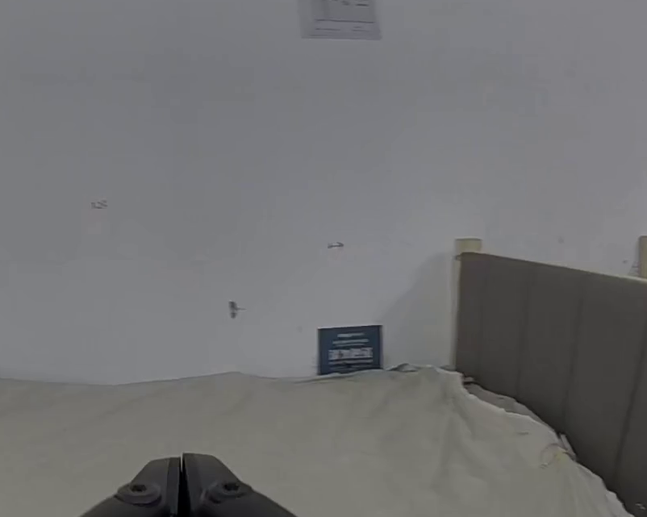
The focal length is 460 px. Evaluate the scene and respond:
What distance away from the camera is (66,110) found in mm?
1023

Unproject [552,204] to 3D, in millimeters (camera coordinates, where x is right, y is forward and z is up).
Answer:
(719, 1340, 161)

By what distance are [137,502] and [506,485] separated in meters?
0.692

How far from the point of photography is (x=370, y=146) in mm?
1205

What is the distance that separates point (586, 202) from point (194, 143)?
1.220m

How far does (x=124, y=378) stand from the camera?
111.4 centimetres

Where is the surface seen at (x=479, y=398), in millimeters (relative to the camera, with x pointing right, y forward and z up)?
(339, 921, -283)

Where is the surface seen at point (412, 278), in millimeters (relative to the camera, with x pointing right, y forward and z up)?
(246, 1258, -54)

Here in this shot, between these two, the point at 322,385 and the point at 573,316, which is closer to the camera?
the point at 573,316

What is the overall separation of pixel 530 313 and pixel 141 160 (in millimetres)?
960

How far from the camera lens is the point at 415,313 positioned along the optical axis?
4.162ft

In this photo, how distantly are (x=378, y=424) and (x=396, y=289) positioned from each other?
464 millimetres

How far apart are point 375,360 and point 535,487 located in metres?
0.682

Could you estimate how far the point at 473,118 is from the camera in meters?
1.262

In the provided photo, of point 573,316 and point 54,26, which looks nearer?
point 573,316

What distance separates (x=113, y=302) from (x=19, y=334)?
0.296 metres

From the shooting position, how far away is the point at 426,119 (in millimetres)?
1232

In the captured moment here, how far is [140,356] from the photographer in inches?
44.00

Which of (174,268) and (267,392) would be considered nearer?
(267,392)

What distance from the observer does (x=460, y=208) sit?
50.12 inches

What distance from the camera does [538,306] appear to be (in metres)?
0.833
